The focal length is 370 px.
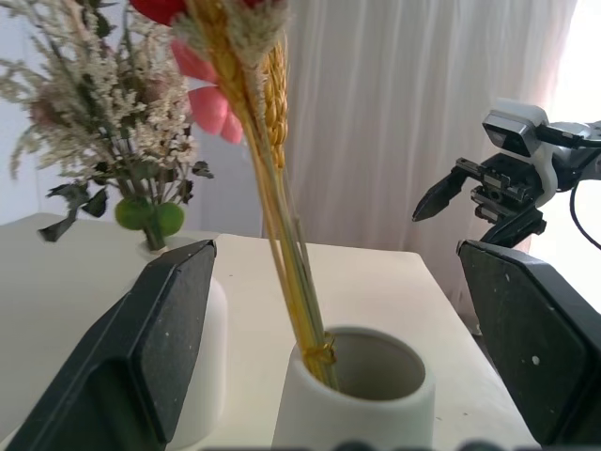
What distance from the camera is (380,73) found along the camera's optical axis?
1.177 m

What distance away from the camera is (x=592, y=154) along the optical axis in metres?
0.323

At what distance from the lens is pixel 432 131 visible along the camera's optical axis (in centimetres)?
118.5

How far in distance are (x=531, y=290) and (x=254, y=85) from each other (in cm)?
8.3

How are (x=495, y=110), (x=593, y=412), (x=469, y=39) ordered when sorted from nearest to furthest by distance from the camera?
(x=593, y=412)
(x=495, y=110)
(x=469, y=39)

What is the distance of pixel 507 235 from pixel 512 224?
1.1 cm

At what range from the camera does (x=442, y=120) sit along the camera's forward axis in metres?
1.169

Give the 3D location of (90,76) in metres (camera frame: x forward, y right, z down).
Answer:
(0.207, -0.119, -0.086)

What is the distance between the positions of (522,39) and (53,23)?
124.8 cm

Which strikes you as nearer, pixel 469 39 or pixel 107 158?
pixel 107 158

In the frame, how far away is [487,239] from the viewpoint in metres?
0.302

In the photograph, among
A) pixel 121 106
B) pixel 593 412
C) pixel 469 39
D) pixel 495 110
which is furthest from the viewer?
pixel 469 39

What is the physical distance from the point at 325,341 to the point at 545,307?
0.312 ft

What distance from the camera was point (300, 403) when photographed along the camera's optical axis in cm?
13.8

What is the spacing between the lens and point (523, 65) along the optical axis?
1.083m

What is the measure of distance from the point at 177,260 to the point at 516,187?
315mm

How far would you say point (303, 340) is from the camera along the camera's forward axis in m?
0.145

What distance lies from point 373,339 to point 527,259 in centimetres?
9.8

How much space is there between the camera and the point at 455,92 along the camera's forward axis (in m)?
1.139

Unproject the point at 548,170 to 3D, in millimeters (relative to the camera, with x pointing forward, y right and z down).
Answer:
(306, 208, -48)

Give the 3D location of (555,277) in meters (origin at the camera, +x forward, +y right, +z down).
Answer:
(0.073, 0.051, 0.010)

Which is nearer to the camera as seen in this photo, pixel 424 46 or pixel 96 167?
pixel 96 167

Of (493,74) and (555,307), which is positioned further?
(493,74)
